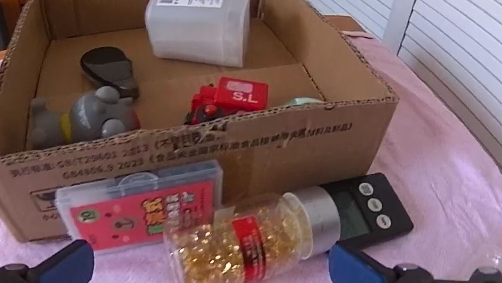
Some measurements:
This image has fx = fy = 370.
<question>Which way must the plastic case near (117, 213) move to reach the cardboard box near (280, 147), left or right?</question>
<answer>Right</answer>
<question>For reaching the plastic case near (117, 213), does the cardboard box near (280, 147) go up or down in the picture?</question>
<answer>Down</answer>
